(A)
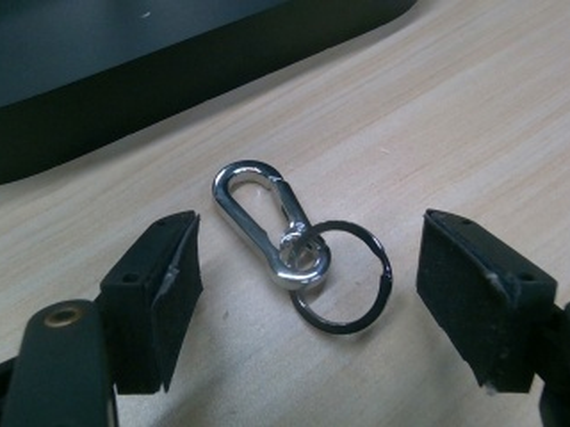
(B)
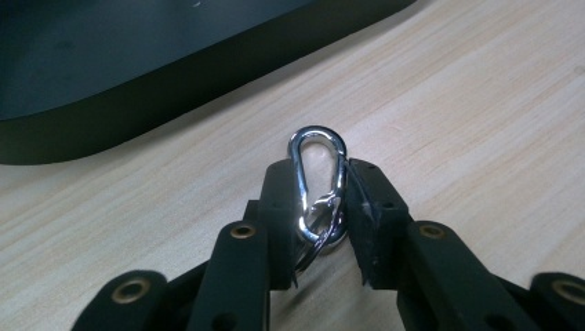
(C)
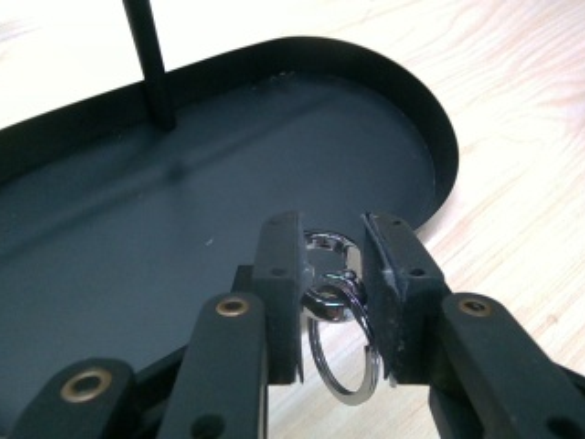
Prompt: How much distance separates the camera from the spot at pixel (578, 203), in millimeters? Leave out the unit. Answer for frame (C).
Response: 262

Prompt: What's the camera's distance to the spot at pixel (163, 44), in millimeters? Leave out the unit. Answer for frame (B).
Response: 146

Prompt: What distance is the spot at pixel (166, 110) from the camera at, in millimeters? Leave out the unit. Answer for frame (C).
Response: 236

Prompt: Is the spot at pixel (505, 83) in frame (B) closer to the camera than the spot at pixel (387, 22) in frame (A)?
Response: Yes.

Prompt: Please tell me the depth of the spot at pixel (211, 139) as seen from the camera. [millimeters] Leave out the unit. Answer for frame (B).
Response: 126

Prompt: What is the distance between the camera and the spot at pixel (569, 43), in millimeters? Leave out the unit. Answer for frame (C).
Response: 350

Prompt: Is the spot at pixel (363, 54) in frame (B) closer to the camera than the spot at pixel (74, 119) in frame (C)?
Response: Yes.

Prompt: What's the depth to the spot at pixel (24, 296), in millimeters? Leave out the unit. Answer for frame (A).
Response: 109

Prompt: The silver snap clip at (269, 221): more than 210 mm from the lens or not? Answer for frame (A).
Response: No.

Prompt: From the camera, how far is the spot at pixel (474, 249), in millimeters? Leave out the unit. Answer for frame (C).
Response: 234

